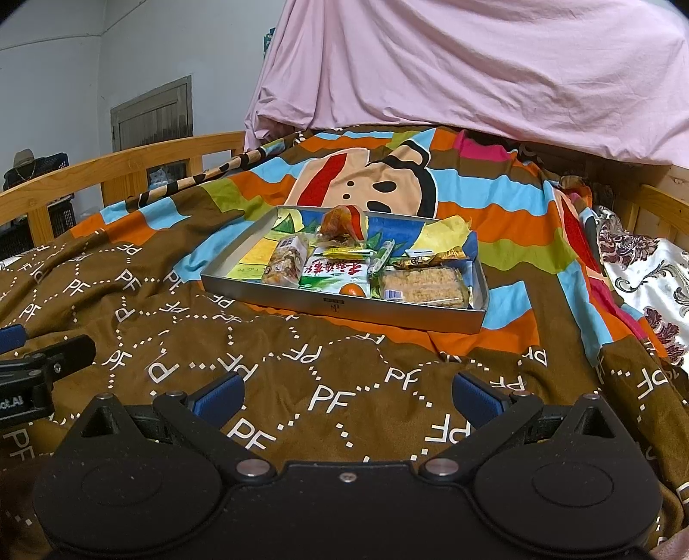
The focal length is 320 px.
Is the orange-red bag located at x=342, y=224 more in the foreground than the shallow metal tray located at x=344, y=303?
no
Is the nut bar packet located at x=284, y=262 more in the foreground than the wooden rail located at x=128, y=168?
yes
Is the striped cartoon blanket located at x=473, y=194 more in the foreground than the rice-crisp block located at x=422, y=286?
no
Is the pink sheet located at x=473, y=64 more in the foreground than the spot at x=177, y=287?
no
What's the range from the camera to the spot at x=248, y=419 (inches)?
8.9 in
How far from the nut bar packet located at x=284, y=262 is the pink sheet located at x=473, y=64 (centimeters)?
68.8 cm
